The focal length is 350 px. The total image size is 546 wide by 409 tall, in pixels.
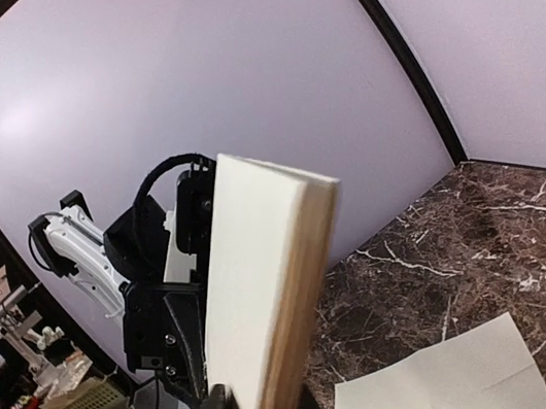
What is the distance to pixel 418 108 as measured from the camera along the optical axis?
0.788 meters

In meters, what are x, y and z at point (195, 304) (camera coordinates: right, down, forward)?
(-0.044, 0.057, 0.193)

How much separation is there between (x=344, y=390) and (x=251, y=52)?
648 mm

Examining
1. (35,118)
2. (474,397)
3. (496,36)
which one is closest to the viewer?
(474,397)

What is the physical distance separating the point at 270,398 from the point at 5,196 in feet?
2.743

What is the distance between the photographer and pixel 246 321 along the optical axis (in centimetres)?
7.4

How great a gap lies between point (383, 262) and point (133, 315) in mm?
537

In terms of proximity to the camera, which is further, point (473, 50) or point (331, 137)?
point (331, 137)

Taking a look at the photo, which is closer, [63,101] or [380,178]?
[63,101]

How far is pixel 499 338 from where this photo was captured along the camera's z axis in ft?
1.126

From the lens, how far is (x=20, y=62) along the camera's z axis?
1.965 feet

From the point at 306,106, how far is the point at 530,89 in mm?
454

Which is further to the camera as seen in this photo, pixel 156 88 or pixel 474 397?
pixel 156 88

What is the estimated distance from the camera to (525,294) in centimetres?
36.5

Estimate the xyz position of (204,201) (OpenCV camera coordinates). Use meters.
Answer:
(-0.039, -0.002, 0.197)

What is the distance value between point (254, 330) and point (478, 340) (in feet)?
1.365

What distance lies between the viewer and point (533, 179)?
531 mm

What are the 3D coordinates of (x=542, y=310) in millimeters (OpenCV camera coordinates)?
(327, 123, 328)

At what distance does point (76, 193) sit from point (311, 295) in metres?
0.499

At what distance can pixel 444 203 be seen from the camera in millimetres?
676

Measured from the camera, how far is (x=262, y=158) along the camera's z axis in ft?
2.409

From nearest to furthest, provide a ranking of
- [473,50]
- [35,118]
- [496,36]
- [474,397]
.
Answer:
[474,397], [496,36], [473,50], [35,118]

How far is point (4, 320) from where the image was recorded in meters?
0.733
